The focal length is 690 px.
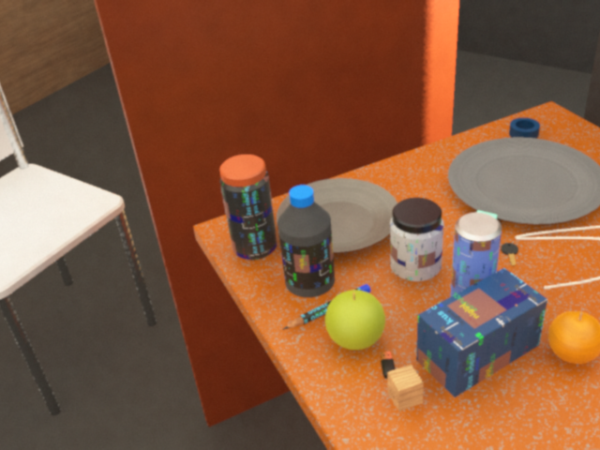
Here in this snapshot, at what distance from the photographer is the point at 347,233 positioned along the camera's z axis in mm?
1018

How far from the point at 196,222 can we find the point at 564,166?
29.03 inches

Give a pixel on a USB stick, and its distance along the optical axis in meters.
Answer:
(386, 363), 0.813 meters

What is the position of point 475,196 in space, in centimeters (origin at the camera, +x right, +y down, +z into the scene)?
(26.8, -4.3, 105.3)

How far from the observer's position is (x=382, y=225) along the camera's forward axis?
101.5cm

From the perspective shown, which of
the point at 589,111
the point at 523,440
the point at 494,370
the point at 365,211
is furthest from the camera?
the point at 589,111

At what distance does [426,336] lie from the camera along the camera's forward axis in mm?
777

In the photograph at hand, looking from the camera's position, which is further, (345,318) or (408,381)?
(345,318)

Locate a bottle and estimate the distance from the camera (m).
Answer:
[306, 245], 0.869 m

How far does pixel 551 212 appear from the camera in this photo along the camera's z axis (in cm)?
100.8

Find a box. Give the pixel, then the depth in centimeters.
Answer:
[479, 331], 74.6 centimeters

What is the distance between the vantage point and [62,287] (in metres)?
2.317

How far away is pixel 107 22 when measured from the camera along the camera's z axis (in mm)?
1162

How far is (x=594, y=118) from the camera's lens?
134.9cm

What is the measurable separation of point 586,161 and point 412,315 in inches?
17.23

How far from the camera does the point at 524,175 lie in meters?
1.098

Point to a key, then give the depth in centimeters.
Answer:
(510, 251), 95.7 centimeters

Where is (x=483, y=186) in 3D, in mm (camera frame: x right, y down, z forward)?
(288, -61, 1085)

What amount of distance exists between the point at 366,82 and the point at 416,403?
856 millimetres

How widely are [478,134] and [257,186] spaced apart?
1.596ft

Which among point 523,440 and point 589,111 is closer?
point 523,440
